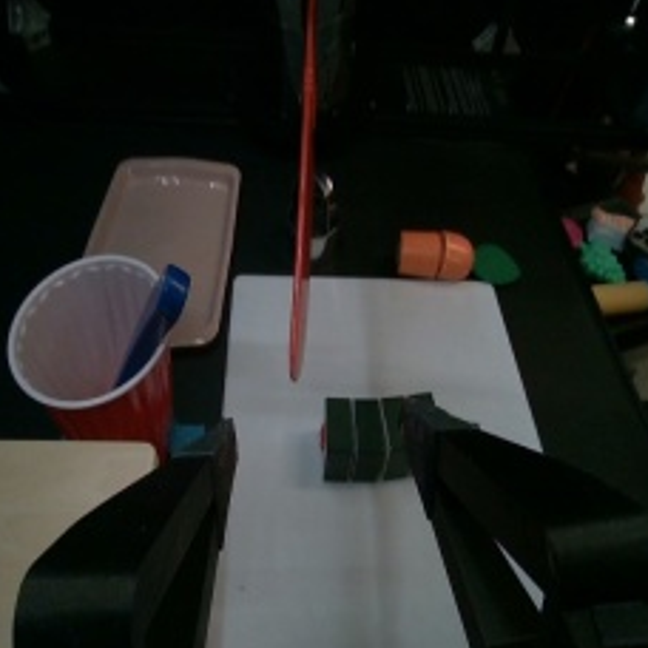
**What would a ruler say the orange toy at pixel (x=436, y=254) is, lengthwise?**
7.8 cm

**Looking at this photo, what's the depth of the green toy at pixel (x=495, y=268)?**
48.1 cm

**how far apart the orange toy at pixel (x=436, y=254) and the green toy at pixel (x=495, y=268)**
7.5 cm

